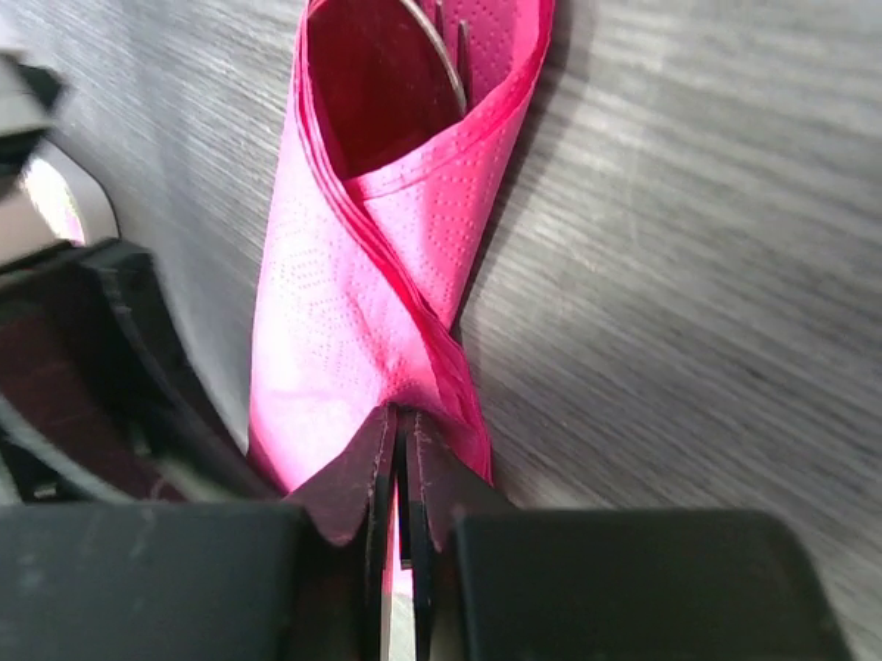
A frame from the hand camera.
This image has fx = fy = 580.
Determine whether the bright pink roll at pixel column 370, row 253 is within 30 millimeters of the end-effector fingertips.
No.
